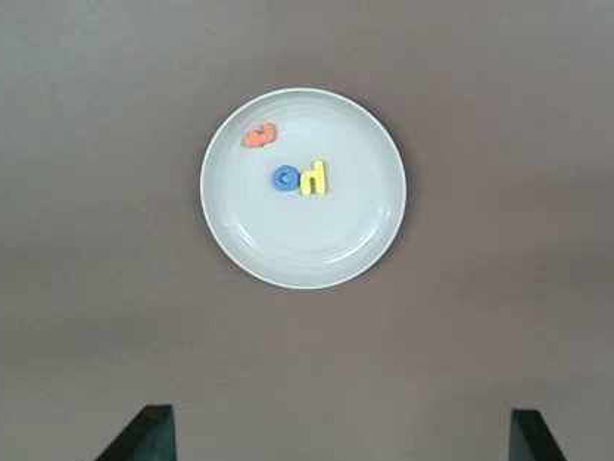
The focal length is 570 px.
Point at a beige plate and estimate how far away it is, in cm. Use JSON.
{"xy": [354, 251], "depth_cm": 58.5}
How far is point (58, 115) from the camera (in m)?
0.551
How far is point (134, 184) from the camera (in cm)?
57.0
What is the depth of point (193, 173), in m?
0.568
